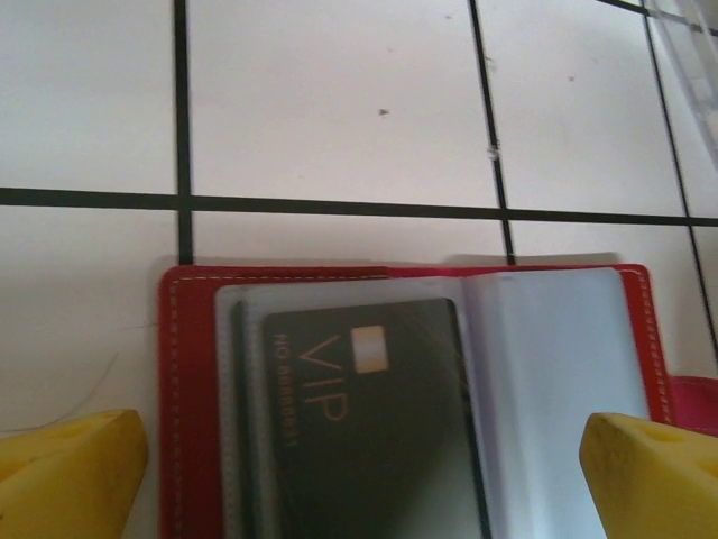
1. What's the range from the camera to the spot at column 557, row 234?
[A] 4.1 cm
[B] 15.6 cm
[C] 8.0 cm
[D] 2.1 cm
[B]
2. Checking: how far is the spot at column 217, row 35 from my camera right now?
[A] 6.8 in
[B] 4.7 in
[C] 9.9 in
[B]
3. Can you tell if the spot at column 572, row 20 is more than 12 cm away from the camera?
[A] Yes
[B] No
[A]
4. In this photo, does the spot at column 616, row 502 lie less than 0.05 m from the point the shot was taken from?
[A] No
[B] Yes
[A]
